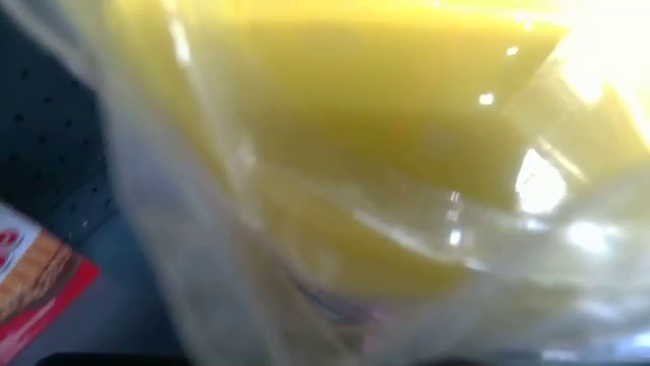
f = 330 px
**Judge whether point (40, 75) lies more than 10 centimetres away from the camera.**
yes

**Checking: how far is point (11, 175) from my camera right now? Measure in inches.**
That's 10.1 inches.

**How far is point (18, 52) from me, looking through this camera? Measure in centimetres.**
Its depth is about 23.2 centimetres.

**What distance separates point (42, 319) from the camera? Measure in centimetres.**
Roughly 27.8 centimetres.

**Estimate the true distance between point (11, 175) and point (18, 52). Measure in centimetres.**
They're about 9.4 centimetres apart.

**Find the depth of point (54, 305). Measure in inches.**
11.1 inches.

